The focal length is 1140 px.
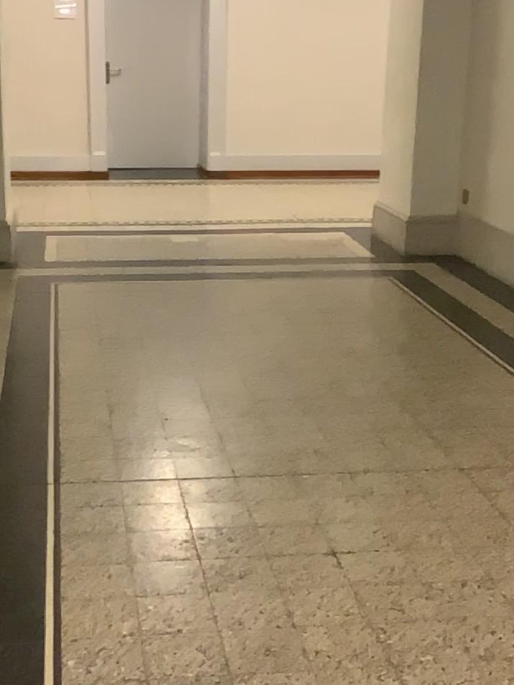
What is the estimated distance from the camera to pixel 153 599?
3.08m

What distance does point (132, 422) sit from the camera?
4.41m

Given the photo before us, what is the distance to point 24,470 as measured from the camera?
3896 millimetres

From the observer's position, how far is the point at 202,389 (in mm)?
4806

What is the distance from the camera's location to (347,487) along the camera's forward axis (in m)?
3.87

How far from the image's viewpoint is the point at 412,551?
3.42 metres

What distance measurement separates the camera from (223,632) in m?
2.93

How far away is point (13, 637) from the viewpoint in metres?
2.87

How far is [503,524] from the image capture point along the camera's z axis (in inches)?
143
